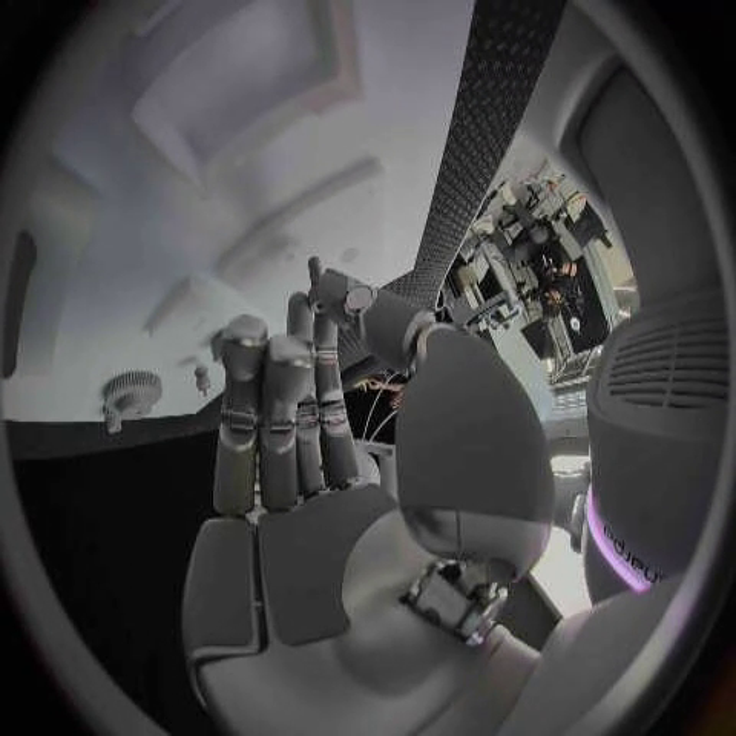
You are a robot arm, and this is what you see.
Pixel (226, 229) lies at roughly 0.087 meters from the camera.
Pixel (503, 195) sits 1.477 meters from the camera.
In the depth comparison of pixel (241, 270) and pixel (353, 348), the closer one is pixel (241, 270).
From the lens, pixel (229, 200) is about 0.075 meters away.
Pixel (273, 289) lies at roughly 0.149 meters from the camera.
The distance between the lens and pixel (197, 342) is 0.144 meters.
